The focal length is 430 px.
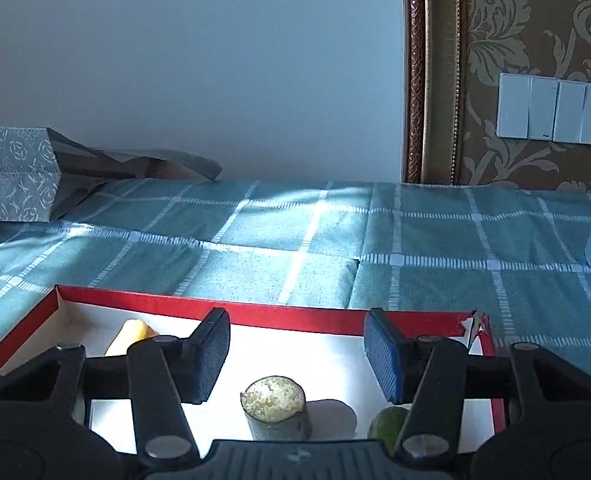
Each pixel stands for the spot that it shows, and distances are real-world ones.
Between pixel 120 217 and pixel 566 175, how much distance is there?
0.620 metres

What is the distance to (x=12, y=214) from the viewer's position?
1.568 feet

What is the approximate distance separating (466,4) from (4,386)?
1.965 ft

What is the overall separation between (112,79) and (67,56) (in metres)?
0.120

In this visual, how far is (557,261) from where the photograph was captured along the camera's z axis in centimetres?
36.9

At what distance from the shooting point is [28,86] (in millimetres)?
748

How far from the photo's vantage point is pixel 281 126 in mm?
684

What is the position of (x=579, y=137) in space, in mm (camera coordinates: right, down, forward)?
(408, -141, 523)

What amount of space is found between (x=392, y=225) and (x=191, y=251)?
207 millimetres

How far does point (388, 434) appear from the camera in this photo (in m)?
0.199

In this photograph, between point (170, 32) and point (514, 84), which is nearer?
point (514, 84)

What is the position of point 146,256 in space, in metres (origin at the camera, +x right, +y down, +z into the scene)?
(-0.148, 0.018, 0.421)

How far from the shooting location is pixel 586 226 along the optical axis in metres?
0.424

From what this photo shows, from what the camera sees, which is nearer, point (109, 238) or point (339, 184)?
point (109, 238)

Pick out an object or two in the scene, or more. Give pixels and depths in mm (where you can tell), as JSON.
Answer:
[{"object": "yellow fruit", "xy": [133, 333]}, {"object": "red-rimmed white tray", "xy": [279, 314], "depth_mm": 290}]

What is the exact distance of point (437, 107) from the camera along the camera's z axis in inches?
21.63

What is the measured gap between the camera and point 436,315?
0.270 meters

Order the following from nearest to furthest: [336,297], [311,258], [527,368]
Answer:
[527,368] < [336,297] < [311,258]
